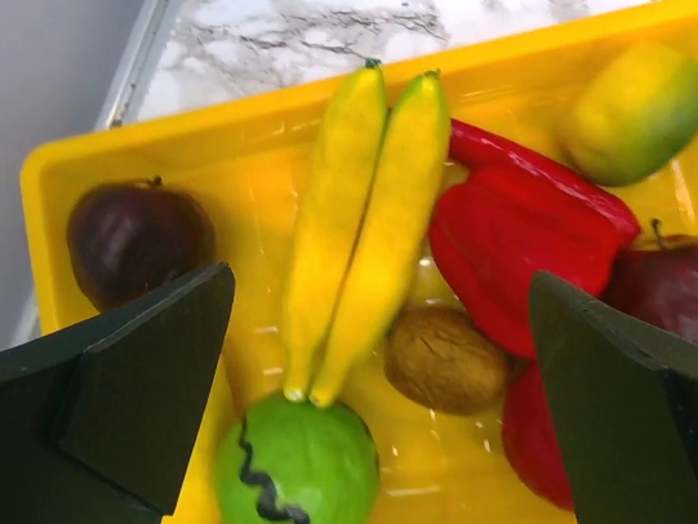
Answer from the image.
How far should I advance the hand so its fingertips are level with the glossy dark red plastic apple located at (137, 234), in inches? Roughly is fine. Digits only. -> 3
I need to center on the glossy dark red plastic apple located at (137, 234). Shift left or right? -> left
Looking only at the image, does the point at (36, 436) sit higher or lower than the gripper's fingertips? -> Lower
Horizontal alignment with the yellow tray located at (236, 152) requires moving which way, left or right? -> left
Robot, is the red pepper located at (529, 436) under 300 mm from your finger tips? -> Yes
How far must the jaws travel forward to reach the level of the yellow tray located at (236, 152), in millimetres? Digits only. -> 146
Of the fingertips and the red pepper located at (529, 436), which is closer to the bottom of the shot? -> The red pepper located at (529, 436)
